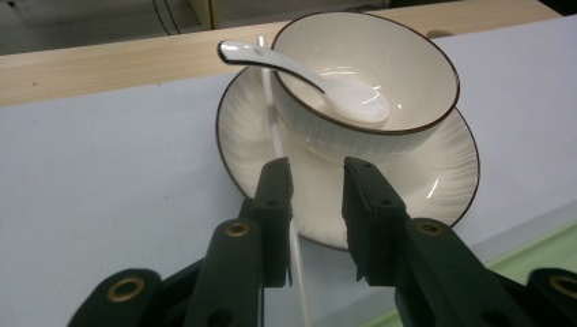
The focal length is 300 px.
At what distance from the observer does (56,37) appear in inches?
50.84

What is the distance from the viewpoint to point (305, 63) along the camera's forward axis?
0.21 m

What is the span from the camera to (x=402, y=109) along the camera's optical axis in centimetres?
21.4

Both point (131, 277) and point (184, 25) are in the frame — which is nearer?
point (131, 277)

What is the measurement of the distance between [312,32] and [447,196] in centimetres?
14.4

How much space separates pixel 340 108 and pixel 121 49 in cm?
24.4

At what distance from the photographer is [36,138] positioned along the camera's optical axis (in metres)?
0.21

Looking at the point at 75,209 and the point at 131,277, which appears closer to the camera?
the point at 131,277

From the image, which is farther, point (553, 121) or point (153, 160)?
point (553, 121)

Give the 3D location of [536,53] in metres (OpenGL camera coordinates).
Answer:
(0.292, 0.128, -0.342)

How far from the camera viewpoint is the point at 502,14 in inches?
17.32

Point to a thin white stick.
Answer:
(275, 128)

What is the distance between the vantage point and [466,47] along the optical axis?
33.3 cm

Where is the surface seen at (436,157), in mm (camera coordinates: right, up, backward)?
(110, 4, -216)

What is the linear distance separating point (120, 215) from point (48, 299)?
0.171ft

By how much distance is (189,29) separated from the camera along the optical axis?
4.596 ft

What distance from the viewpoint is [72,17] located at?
54.28 inches

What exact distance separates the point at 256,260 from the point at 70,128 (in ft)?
0.73
